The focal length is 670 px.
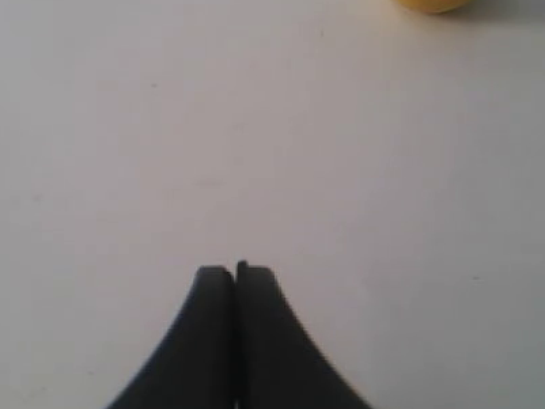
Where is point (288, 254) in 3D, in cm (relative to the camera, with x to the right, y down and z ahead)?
(0.6, 1.8, 25.3)

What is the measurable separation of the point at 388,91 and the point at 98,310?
0.155 metres

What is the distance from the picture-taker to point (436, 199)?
264 mm

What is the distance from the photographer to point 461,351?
22.8 centimetres

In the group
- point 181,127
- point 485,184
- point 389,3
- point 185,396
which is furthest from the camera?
point 389,3

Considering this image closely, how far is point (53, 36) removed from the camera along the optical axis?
1.122 feet

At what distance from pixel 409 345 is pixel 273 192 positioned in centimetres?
7.8

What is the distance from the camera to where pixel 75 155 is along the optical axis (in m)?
0.289

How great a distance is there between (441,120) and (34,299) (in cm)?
17.9

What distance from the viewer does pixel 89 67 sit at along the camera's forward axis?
32.5 cm

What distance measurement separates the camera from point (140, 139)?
0.292m

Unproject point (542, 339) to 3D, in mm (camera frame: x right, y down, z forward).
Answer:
(86, 42, 229)

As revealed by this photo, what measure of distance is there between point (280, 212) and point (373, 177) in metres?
0.040

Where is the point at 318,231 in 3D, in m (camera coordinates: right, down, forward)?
(0.017, 0.010, 0.258)

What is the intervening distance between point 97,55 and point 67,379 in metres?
0.168

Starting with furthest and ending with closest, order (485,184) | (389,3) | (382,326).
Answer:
(389,3) → (485,184) → (382,326)

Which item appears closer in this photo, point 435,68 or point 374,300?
point 374,300

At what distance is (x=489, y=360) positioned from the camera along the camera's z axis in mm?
226

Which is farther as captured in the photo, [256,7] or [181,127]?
[256,7]

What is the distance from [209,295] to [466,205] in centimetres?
17.8

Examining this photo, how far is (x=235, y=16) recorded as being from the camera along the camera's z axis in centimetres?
33.9

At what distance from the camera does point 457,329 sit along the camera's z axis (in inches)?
9.14

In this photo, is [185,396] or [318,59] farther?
[318,59]
